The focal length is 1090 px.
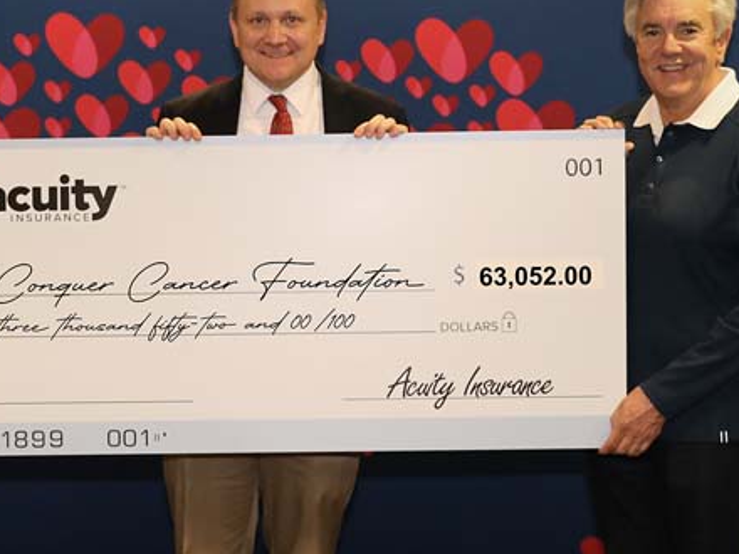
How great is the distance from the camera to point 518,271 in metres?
2.36

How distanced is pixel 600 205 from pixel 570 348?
308mm

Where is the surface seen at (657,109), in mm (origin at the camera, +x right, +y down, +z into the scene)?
(595, -348, 2323)

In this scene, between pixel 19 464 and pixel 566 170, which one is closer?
pixel 566 170

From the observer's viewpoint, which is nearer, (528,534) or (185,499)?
(185,499)

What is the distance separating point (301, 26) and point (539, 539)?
1881 mm

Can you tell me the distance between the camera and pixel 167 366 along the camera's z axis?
2311 millimetres

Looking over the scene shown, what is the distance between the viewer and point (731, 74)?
2.25m

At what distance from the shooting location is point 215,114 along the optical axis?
2.47 meters

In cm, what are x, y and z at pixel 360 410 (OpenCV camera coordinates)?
(-2, 28, 235)

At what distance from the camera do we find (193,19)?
312 cm

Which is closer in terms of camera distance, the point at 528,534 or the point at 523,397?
the point at 523,397

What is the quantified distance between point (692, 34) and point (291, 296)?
962 mm

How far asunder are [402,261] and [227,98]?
56cm

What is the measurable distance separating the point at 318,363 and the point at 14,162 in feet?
2.54

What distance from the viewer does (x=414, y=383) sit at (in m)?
2.36

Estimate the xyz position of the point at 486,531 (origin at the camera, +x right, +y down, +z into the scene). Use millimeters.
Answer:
(359, 790, 3466)

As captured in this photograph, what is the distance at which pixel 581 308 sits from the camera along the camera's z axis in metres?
2.35

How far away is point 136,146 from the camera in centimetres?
229

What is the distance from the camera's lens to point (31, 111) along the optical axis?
306 cm

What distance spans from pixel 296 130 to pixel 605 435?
941 mm
